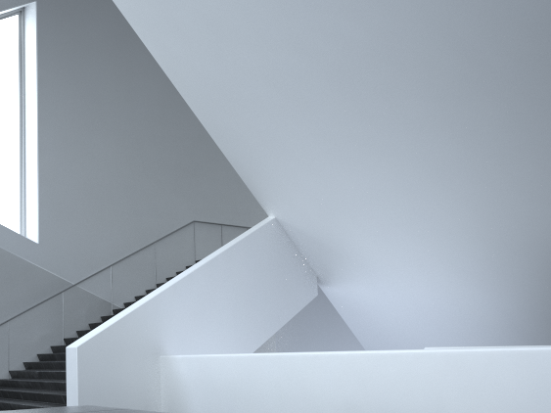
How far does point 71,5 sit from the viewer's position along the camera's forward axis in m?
21.4

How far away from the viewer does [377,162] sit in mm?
12713

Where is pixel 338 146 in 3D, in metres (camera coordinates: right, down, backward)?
(0.93, -0.89, -13.07)

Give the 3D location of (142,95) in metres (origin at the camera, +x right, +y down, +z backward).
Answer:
(-3.53, -2.95, -22.93)

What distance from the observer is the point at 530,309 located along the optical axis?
13381 millimetres

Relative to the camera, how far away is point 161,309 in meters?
13.7

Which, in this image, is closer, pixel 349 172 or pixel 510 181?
pixel 510 181

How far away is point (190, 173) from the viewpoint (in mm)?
23976

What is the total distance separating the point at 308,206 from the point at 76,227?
23.9 feet

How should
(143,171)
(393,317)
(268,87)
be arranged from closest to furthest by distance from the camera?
1. (268,87)
2. (393,317)
3. (143,171)

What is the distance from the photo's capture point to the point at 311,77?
39.2 feet

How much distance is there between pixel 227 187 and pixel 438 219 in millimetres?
12798

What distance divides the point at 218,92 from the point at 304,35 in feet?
10.8

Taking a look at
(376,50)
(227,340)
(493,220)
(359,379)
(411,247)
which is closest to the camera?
(359,379)

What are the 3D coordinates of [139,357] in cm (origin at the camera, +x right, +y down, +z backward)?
(-208, 231, -1311)

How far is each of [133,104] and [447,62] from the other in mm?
14048

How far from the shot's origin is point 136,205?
72.9ft

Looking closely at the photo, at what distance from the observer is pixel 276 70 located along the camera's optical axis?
12407 millimetres

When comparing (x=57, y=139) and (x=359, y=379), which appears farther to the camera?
(x=57, y=139)

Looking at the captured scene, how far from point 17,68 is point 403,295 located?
1084 centimetres

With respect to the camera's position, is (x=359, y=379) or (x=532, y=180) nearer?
(x=359, y=379)

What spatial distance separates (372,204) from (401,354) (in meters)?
5.05

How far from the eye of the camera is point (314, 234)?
54.4 ft
